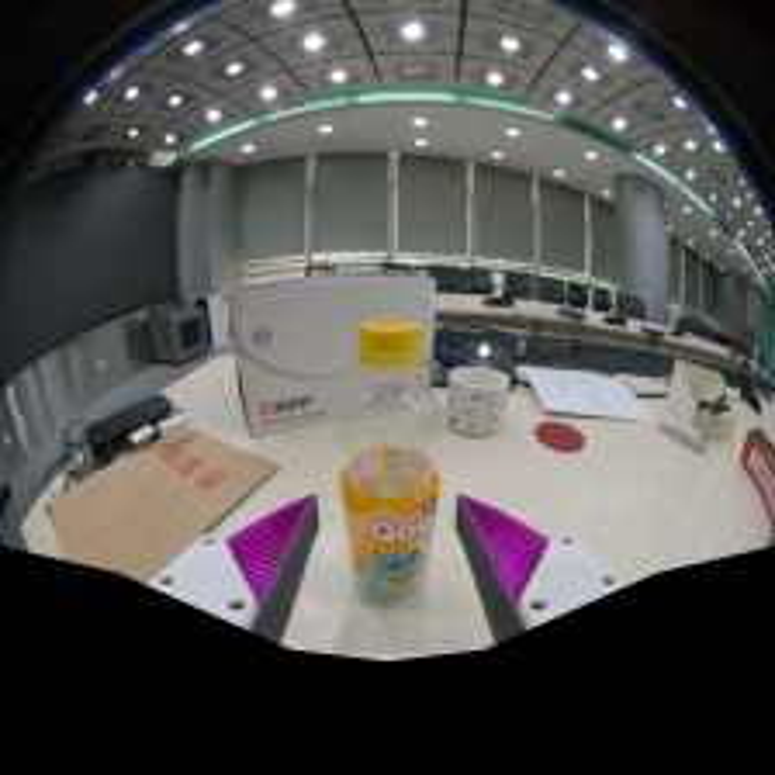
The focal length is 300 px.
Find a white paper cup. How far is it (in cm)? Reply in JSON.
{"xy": [479, 396], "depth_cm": 40.9}
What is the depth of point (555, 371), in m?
0.660
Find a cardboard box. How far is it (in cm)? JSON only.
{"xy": [295, 340], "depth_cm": 39.8}
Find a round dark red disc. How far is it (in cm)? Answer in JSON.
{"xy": [562, 437], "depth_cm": 42.1}
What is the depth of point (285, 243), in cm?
451.9
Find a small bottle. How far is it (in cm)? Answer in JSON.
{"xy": [389, 479], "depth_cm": 15.0}
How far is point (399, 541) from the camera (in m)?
0.162
